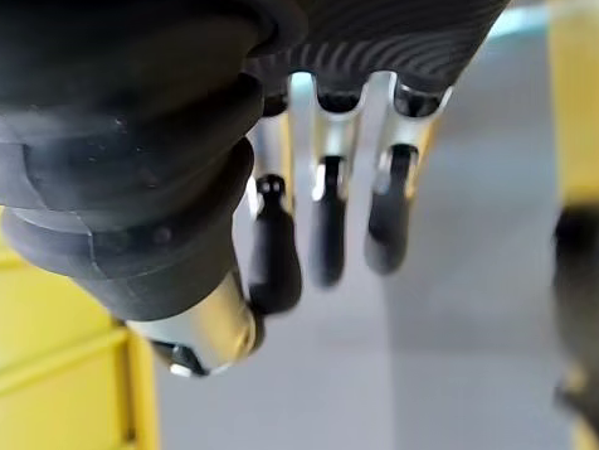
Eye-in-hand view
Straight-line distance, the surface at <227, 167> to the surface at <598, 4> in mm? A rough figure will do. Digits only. 299
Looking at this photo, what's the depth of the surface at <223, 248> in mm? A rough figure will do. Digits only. 79
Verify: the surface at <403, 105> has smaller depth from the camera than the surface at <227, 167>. No.
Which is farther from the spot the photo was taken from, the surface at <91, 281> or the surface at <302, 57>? surface at <302, 57>
